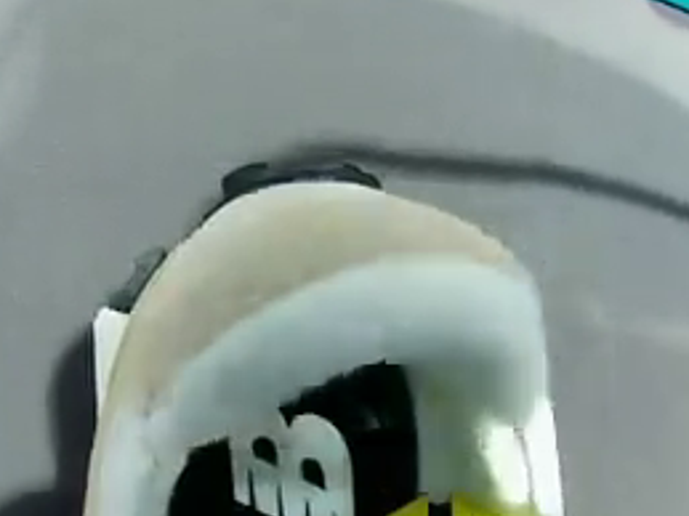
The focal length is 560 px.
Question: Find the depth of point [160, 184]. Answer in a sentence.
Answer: The range from the camera to point [160, 184] is 16.0 cm.

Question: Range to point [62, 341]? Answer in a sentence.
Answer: The z-distance from the camera to point [62, 341] is 14.5 cm.

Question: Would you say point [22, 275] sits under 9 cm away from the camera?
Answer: no

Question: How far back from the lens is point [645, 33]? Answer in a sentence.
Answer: From the viewpoint of this photo, point [645, 33] is 23.2 cm away.

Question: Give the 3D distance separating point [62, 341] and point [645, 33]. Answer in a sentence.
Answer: Taking depth into account, point [62, 341] and point [645, 33] are 27.4 cm apart.

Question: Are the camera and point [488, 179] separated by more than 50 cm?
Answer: no

